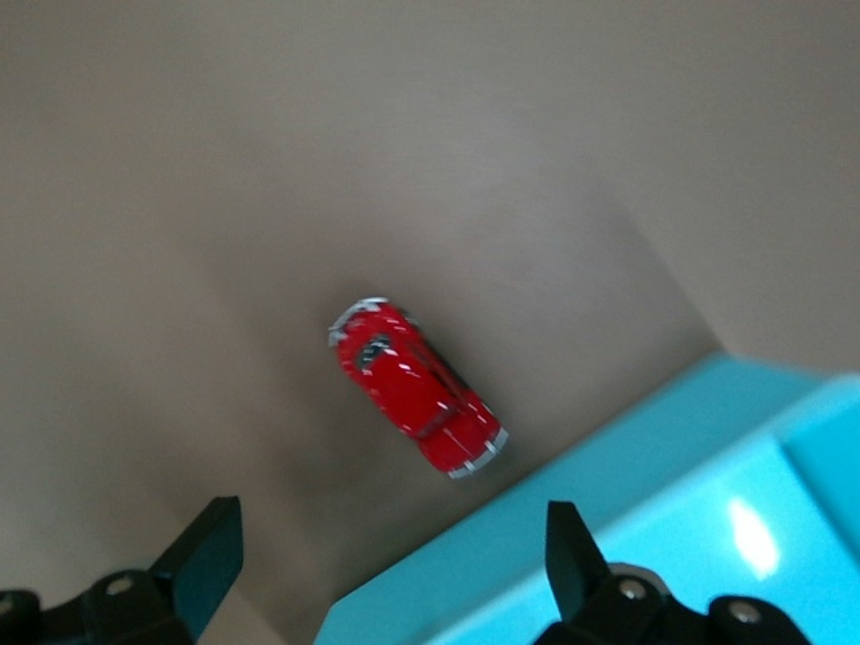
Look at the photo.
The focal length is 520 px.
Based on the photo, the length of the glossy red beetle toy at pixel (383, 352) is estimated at 4.5 inches.
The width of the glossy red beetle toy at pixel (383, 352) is 1.7 inches.
